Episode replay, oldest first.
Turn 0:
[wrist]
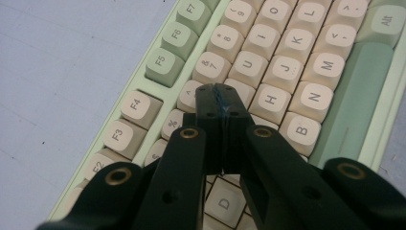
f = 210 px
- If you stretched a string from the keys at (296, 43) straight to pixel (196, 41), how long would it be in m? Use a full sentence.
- The keys at (296, 43) and pixel (196, 41) are 0.057 m apart.
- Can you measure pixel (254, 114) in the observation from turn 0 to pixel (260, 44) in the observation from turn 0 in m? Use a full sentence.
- A string stretched from pixel (254, 114) in the observation from turn 0 to pixel (260, 44) in the observation from turn 0 would measure 0.040 m.
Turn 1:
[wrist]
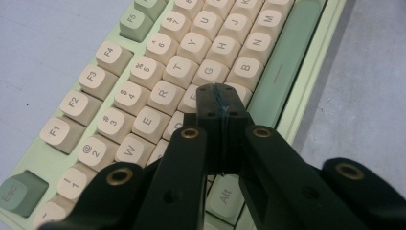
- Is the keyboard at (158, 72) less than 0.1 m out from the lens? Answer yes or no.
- No
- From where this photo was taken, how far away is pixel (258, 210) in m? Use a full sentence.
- The camera sees pixel (258, 210) at a depth of 0.070 m.
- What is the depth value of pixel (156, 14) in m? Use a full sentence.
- Pixel (156, 14) has a depth from the camera of 0.146 m.
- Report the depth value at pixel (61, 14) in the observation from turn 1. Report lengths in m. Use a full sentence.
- Pixel (61, 14) in the observation from turn 1 sits 0.215 m from the camera.
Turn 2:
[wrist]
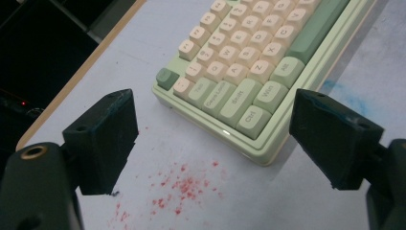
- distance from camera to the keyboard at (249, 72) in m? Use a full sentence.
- The depth of the keyboard at (249, 72) is 0.170 m.
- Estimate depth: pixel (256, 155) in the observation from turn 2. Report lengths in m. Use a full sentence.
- Pixel (256, 155) in the observation from turn 2 lies at roughly 0.146 m from the camera.
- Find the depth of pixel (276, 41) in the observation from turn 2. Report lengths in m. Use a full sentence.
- Pixel (276, 41) in the observation from turn 2 lies at roughly 0.174 m from the camera.
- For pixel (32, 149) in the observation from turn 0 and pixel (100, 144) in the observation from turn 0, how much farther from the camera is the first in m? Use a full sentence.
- From the viewpoint, pixel (32, 149) in the observation from turn 0 is farther than pixel (100, 144) in the observation from turn 0 by approximately 0.053 m.
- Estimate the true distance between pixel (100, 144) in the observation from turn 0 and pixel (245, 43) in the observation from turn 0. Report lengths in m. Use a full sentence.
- Taking depth into account, pixel (100, 144) in the observation from turn 0 and pixel (245, 43) in the observation from turn 0 are 0.098 m apart.
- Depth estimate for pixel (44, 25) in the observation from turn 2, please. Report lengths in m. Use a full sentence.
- Pixel (44, 25) in the observation from turn 2 appears at a camera distance of 1.311 m.
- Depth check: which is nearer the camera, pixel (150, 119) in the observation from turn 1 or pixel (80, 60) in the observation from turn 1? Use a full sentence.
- Comparing pixel (150, 119) in the observation from turn 1 with pixel (80, 60) in the observation from turn 1, the nearer to the camera is pixel (150, 119) in the observation from turn 1.
